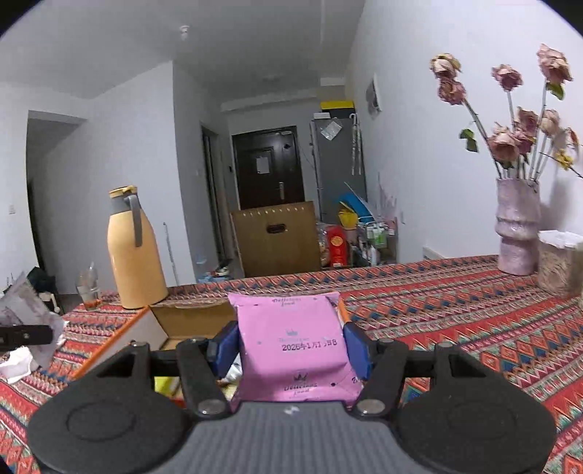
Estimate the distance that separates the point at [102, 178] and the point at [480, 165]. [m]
3.65 m.
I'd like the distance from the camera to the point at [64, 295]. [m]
3.12 m.
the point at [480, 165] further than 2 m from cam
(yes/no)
No.
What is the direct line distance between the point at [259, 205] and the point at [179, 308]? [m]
4.69 m.
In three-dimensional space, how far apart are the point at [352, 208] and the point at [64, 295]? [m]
4.35 m.
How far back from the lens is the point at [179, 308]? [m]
0.44 m.
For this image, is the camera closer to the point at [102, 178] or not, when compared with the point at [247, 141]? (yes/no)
Yes.
